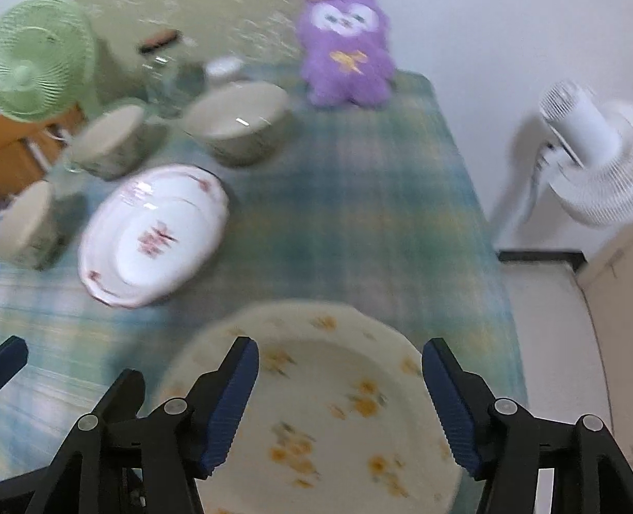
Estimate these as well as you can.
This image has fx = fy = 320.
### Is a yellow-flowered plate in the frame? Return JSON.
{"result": true}

